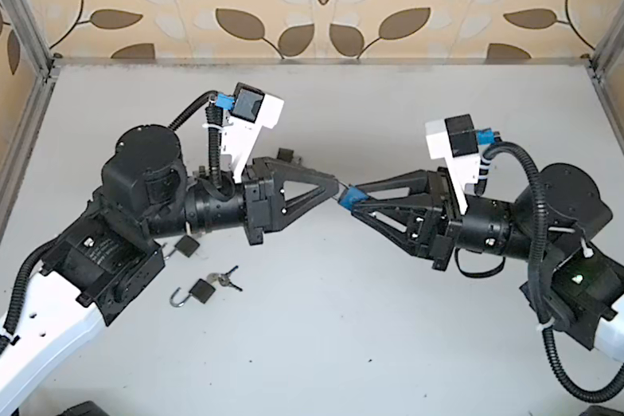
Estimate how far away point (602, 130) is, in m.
1.131
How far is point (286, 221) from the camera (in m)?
0.586
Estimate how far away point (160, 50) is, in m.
1.250
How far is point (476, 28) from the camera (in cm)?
120.1
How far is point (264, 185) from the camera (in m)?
0.541
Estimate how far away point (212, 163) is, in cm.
53.9
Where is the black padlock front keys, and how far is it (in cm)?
(203, 290), 91.5 cm
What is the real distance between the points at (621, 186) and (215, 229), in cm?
82.4
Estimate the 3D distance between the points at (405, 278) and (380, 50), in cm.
51.3
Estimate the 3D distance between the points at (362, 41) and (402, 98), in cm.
14.7
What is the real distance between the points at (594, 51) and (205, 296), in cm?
94.8
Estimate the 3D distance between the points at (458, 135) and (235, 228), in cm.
23.2
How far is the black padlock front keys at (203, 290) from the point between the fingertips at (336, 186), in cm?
40.9
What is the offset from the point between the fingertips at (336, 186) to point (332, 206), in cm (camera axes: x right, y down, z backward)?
-0.4, 2.1, 0.0
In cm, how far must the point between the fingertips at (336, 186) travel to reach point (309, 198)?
3.1
